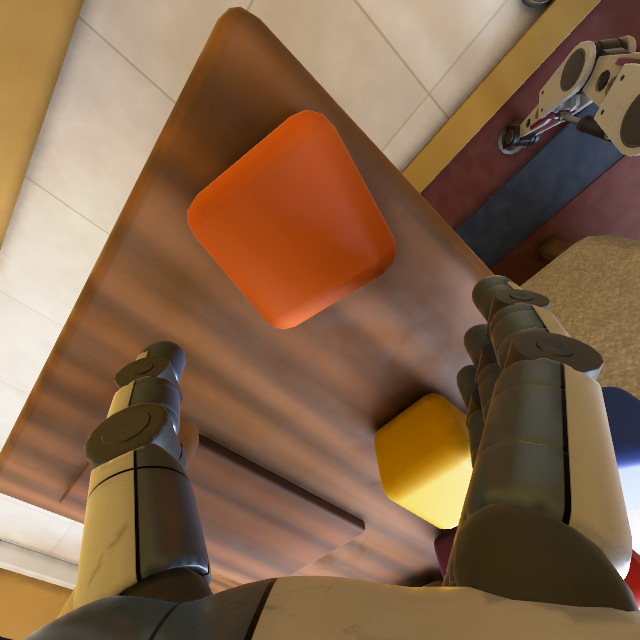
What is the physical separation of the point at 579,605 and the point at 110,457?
0.09m

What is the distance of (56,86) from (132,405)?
110.1 cm

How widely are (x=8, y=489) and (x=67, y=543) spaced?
2400 millimetres

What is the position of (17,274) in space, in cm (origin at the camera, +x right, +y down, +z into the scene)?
(-104.4, -15.7, 97.1)

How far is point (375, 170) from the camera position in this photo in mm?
128

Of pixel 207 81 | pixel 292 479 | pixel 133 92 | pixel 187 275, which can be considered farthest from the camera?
pixel 133 92

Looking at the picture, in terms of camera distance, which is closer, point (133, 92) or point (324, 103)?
point (324, 103)

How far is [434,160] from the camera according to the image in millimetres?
774

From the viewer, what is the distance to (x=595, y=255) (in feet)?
2.05

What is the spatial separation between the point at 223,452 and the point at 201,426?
0.083ft

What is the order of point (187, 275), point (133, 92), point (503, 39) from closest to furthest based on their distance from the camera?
point (187, 275) → point (503, 39) → point (133, 92)

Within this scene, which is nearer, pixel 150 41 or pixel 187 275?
pixel 187 275

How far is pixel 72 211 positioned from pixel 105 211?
4.08 inches

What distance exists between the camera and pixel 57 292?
99.9cm

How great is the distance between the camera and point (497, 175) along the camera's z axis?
0.80 m

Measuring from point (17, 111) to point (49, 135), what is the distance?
0.288ft

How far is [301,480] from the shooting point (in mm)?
229

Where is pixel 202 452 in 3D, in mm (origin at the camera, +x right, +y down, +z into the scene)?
(-84, 94, 200)

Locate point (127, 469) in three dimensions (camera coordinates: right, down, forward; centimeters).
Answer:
(-4.8, 3.7, 7.0)

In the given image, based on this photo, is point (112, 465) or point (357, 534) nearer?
point (112, 465)

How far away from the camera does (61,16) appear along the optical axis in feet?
2.11

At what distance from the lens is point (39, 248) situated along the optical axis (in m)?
0.93

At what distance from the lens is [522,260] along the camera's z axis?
88.9 centimetres
